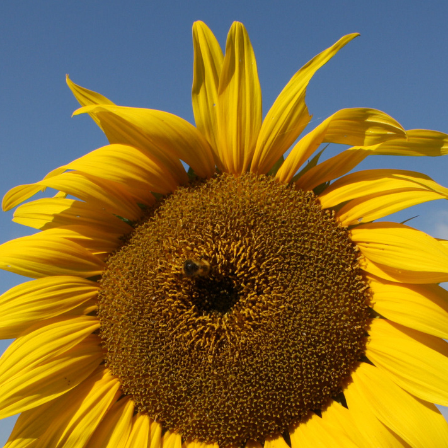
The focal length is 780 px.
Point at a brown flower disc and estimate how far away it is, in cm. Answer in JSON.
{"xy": [234, 310], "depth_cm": 39.8}
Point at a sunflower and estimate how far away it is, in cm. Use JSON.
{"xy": [234, 339], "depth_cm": 39.5}
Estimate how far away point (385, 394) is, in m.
0.371
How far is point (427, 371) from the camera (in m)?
0.360
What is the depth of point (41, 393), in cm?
39.3
